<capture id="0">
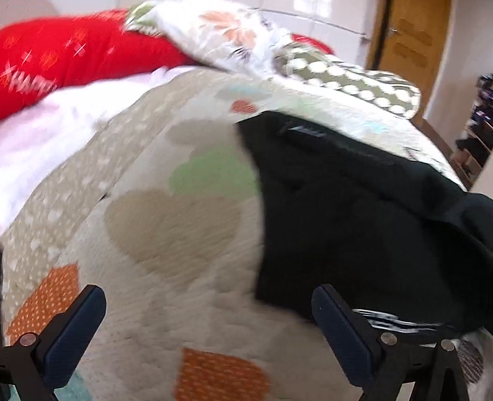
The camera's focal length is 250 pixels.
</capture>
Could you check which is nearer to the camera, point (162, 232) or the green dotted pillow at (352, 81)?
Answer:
point (162, 232)
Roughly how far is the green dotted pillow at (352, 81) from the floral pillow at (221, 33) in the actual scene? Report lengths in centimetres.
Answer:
35.3
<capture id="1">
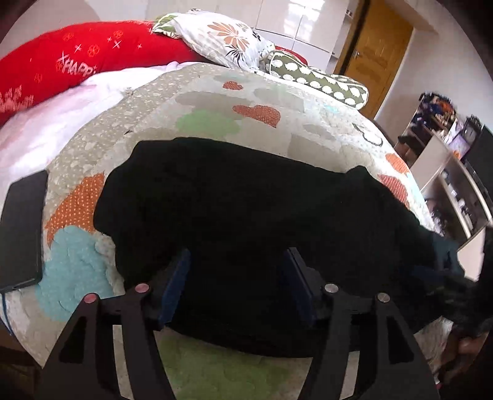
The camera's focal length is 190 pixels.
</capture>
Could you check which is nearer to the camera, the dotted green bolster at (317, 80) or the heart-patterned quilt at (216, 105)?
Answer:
heart-patterned quilt
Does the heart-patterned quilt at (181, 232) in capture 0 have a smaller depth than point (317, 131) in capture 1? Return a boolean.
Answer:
true
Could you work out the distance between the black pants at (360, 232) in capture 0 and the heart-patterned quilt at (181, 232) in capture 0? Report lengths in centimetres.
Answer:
16.0
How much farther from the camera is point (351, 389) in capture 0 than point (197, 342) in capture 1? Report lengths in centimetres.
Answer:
3.0
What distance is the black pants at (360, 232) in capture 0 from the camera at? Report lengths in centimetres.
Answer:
20.8
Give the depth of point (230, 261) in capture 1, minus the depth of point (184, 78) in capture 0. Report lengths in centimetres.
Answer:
-29.0
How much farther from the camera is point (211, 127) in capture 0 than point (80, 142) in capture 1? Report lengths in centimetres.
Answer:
12.7
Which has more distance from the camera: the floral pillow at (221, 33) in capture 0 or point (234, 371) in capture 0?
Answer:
floral pillow at (221, 33) in capture 0
